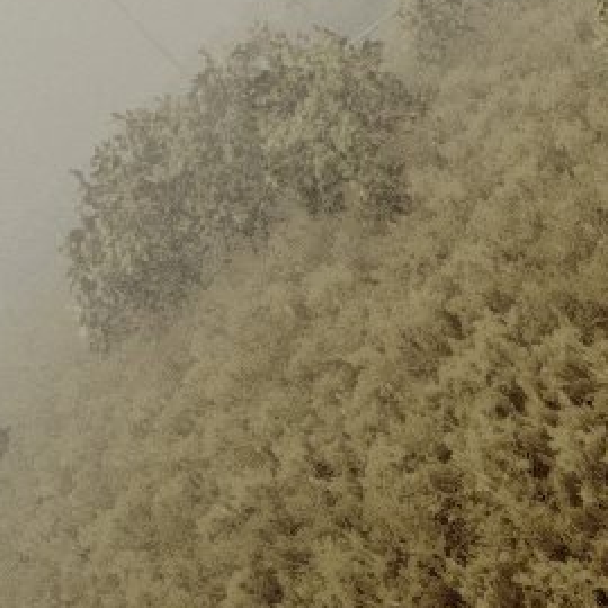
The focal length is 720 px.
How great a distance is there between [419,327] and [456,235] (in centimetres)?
135

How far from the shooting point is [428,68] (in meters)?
12.9

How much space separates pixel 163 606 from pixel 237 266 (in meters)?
6.60

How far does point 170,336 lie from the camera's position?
14566mm

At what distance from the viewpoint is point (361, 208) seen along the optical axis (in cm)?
1058

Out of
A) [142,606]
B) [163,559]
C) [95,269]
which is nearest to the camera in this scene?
[142,606]

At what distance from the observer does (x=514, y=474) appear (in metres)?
6.04

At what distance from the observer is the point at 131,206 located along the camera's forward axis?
42.1 feet

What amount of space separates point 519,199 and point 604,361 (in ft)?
10.2

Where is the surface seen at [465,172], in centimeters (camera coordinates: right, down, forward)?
(218, -183, 956)

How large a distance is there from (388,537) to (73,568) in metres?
6.48

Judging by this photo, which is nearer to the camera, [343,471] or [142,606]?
[343,471]

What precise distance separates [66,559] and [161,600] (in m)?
3.18

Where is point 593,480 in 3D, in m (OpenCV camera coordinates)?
(2.08, 1.21, 5.46)

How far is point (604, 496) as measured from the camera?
5329 mm

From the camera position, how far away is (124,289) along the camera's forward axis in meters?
14.4

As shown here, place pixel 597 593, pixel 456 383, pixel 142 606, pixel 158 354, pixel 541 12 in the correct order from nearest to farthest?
pixel 597 593 < pixel 456 383 < pixel 142 606 < pixel 541 12 < pixel 158 354

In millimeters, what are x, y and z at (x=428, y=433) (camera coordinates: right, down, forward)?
(1147, 1110, 6877)

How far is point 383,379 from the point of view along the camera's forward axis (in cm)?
795

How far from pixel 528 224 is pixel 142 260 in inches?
313

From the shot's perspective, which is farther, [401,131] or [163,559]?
[401,131]

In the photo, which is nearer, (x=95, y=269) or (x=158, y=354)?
(x=158, y=354)

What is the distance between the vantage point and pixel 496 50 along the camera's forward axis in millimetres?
10856
